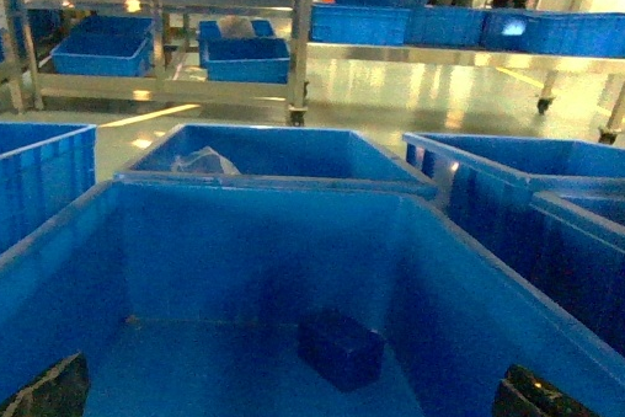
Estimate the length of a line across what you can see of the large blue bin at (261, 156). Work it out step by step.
True span ≈ 33.9 cm
Endpoints: (148, 149), (406, 165)
Span in pixels = sqrt((406 - 148)^2 + (165 - 149)^2) = 258 px
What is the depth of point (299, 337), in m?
0.490
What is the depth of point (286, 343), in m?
0.517
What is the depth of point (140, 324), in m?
0.545
